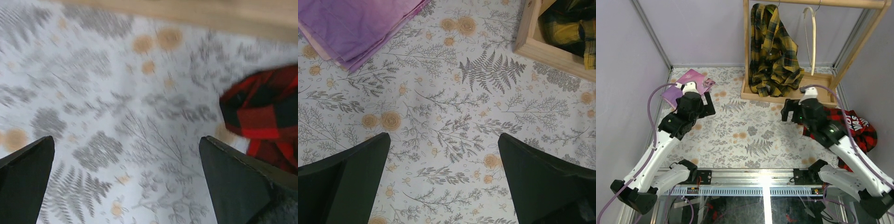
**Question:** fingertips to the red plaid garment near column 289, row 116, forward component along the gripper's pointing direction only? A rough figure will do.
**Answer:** 8 centimetres or so.

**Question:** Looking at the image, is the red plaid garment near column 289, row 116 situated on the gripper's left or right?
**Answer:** Going by the photo, right.

